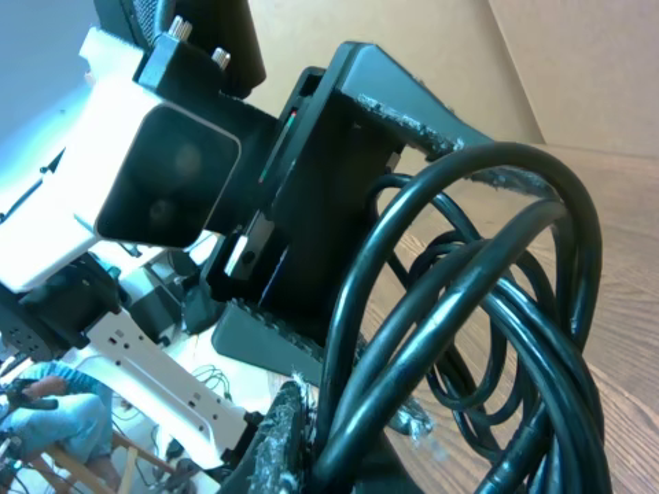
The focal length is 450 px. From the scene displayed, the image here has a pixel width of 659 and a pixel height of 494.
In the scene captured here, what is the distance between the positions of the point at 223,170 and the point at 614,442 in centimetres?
47.6

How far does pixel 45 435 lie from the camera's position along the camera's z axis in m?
1.535

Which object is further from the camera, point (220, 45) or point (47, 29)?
point (47, 29)

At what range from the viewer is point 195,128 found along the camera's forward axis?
5.17 inches

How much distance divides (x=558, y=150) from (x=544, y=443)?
1021 mm

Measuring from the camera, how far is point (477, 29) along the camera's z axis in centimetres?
97.9

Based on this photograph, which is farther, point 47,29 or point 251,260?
point 47,29

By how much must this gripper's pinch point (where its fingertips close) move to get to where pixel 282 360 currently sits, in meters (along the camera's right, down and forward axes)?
(-0.017, 0.004, 0.057)

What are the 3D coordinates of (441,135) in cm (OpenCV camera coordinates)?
(3.4, -3.3, 13.2)

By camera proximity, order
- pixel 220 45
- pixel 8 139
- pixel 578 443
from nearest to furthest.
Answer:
pixel 578 443 → pixel 220 45 → pixel 8 139

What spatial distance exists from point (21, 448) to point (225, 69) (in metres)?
1.818

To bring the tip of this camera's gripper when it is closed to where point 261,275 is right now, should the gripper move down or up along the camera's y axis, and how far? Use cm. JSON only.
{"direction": "up", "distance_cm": 2.4}

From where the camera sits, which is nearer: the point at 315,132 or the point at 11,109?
the point at 315,132

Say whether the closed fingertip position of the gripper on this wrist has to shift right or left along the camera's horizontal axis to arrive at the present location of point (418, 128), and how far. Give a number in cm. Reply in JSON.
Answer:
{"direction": "right", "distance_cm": 2.6}

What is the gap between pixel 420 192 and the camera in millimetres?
96

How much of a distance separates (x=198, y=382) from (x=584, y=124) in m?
0.851

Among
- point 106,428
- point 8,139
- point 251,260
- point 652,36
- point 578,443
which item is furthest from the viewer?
point 8,139

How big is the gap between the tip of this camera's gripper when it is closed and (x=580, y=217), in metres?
0.080

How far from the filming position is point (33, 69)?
9.801 feet

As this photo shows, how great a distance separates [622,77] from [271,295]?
79.8 centimetres

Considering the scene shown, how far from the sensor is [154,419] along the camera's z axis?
472mm

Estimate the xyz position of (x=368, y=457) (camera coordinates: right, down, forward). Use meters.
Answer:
(0.006, 0.031, 0.066)

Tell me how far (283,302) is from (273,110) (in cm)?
90.4

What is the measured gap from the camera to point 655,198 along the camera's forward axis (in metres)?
0.673

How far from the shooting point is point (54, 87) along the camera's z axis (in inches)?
119.80

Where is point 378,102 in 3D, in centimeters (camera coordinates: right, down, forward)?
(1.6, -4.7, 14.3)

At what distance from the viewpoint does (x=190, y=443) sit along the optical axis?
48.1 cm
